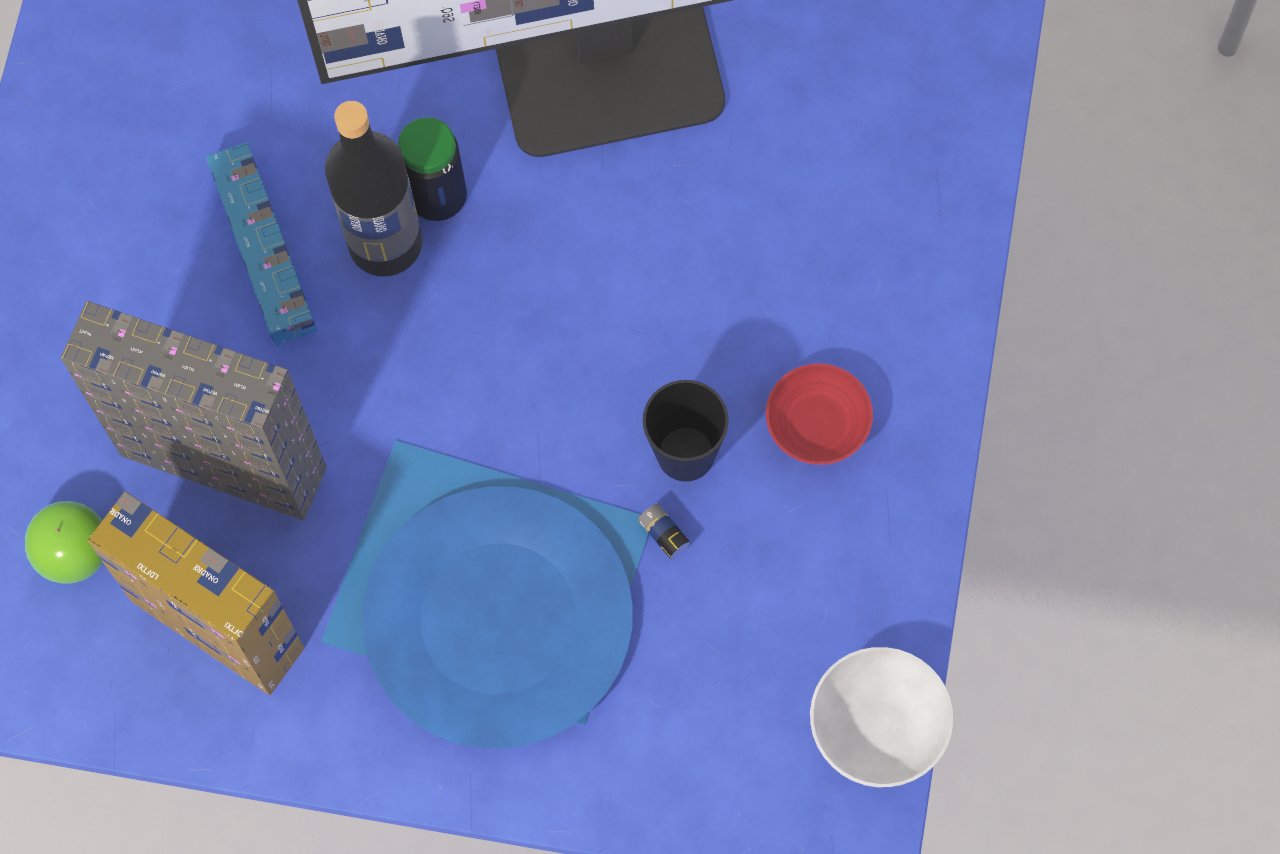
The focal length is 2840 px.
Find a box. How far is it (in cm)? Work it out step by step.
Pixel: (261, 244)
Opposite edges: (226, 149), (296, 338)
Size in the image = sqrt((296 - 226)^2 + (338 - 149)^2) = 202 px
True size: about 21.3 cm
Depth = focal length * true size / size in the image = 2840 * 21.3 / 202 = 299.5 cm
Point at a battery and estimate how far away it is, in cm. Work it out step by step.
Pixel: (664, 531)
Opposite edges: (646, 510), (681, 552)
Size in the image = sqrt((681 - 646)^2 + (552 - 510)^2) = 55 px
True size: about 5.4 cm
Depth = focal length * true size / size in the image = 2840 * 5.4 / 55 = 278.8 cm
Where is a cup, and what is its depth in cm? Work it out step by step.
Pixel: (685, 428)
Opposite edges: (664, 470), (701, 383)
Size in the image = sqrt((701 - 664)^2 + (470 - 383)^2) = 95 px
True size: about 9.1 cm
Depth = focal length * true size / size in the image = 2840 * 9.1 / 95 = 272.0 cm
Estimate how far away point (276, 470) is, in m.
2.64
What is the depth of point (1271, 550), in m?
3.64
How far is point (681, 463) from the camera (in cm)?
270.6
